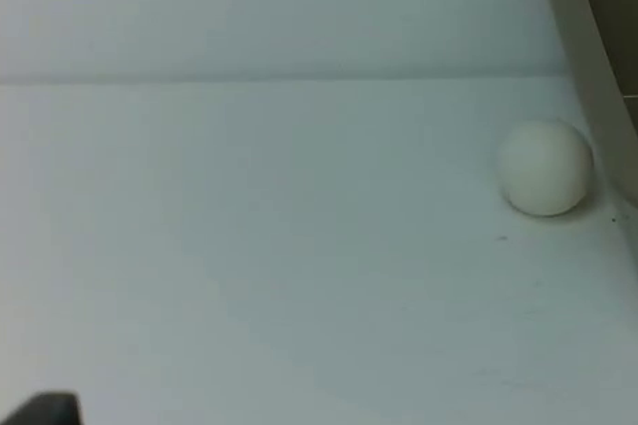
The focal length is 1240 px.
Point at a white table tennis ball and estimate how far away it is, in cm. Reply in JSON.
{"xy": [545, 152], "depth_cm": 51.4}
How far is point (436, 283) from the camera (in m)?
0.486
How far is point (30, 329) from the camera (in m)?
0.463
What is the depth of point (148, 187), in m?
0.533
